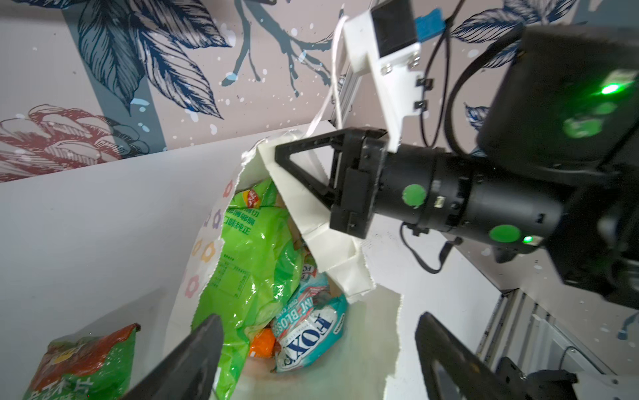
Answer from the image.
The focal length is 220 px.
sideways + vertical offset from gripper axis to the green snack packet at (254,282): left 6.2 centimeters; down 8.7 centimeters
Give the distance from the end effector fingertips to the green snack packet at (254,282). roughly 15.0 centimeters
